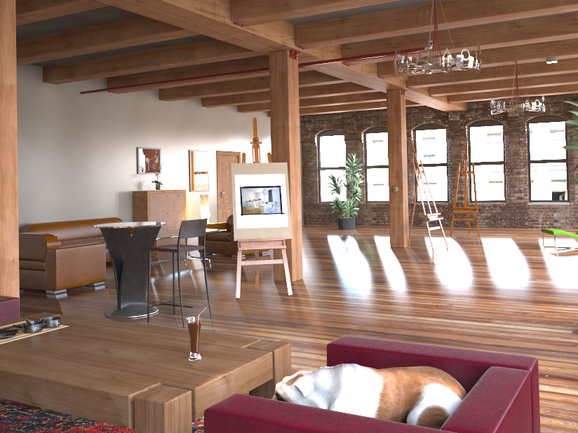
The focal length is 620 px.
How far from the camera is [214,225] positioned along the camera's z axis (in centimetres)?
1180

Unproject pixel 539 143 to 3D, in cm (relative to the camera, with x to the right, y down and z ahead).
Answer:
(626, -183, 1541)

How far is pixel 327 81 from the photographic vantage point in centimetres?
1107

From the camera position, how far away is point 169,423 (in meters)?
2.26

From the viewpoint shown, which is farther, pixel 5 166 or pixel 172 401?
pixel 5 166

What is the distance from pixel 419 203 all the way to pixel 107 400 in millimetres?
15106

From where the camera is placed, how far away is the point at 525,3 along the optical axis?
21.7 feet

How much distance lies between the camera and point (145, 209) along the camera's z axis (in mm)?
12264

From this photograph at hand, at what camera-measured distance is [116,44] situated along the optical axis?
778 centimetres

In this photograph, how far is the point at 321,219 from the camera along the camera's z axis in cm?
1837

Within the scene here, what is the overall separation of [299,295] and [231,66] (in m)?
4.69

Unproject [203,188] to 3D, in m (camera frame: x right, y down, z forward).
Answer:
(-1.99, -0.65, 14.37)

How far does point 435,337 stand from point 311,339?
1033 millimetres

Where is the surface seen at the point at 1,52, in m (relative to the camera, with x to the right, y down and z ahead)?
(-2.10, -1.20, 4.48)

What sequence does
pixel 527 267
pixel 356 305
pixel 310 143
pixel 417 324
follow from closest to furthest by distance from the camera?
pixel 417 324 < pixel 356 305 < pixel 527 267 < pixel 310 143

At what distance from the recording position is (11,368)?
2.69 m

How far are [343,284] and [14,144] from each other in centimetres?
457

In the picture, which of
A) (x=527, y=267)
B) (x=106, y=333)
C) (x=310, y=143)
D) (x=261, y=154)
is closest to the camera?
(x=106, y=333)

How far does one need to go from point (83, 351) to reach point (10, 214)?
6.80 ft

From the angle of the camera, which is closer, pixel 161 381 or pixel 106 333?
pixel 161 381

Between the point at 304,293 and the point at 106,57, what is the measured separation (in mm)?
5172

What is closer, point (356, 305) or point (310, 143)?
point (356, 305)

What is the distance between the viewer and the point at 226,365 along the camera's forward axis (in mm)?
2673
